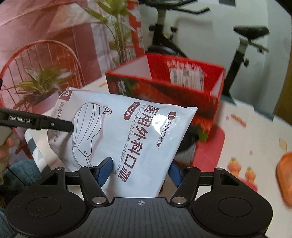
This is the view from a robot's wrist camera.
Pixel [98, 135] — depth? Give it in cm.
15.5
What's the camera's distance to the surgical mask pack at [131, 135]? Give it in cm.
13.6
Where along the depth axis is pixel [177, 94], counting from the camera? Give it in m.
0.271
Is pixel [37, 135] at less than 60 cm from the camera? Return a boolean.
true
